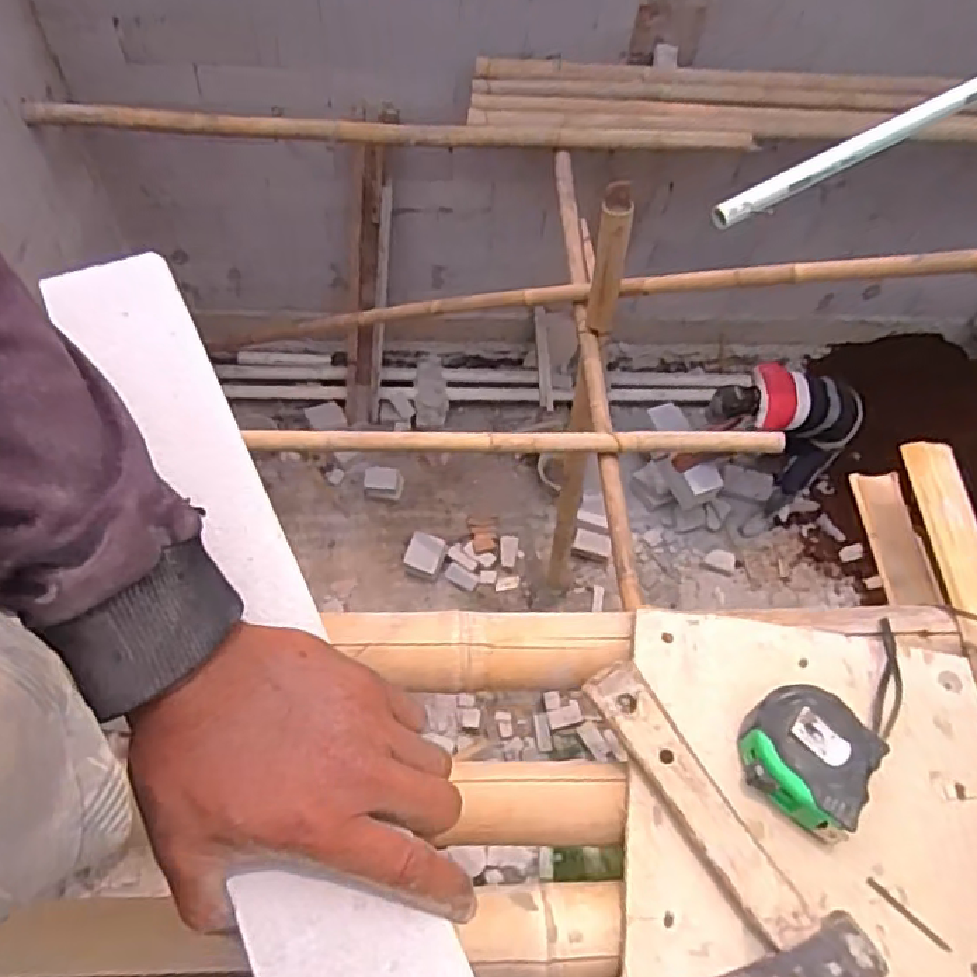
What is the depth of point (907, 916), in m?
0.484
